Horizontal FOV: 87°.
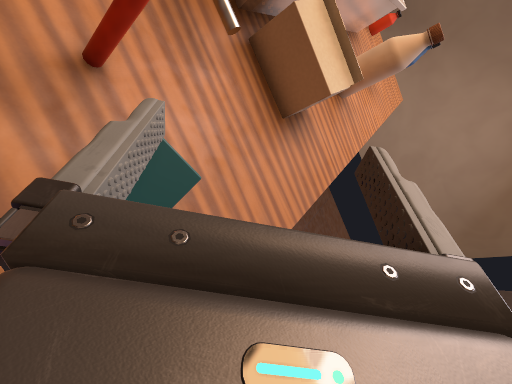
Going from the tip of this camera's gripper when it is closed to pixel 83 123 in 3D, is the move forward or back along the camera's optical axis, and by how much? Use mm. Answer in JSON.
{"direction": "forward", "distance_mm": 57}

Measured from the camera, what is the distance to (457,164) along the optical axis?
9.436ft

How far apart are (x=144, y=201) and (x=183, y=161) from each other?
1.72 inches

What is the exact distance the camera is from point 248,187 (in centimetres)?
33.2

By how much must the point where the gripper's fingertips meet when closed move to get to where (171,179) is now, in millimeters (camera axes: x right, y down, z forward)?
(-74, 19, 68)

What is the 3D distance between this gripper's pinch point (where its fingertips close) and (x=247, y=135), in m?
0.210

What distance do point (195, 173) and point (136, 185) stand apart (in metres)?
0.046

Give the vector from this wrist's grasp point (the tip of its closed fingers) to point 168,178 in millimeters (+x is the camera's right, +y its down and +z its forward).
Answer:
(-76, 18, 67)

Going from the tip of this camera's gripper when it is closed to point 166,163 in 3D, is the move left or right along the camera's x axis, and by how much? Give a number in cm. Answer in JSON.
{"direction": "left", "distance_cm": 7.7}

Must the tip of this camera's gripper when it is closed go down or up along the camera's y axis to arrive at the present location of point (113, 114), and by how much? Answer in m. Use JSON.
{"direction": "up", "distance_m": 0.036}

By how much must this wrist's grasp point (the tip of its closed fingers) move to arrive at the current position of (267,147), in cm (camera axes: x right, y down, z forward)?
(1.0, -3.4, 23.2)

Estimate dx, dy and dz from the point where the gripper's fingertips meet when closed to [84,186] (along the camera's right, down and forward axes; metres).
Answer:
(-0.058, 0.027, -0.068)

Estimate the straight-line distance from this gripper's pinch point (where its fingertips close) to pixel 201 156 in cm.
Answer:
15.2

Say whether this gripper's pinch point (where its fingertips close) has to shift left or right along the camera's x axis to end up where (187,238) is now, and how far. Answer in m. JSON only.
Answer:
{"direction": "left", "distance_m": 0.021}

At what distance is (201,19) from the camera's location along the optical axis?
0.339 meters

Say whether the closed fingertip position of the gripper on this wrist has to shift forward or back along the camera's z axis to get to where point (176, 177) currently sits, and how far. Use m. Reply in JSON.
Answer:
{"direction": "forward", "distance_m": 0.070}

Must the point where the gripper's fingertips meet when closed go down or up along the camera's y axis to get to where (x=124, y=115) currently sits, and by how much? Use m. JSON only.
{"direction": "up", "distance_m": 0.037}

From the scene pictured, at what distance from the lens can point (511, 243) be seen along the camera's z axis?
114.14 inches

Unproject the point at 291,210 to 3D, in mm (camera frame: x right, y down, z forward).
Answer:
(51, 27, 391)

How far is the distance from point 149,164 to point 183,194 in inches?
1.41
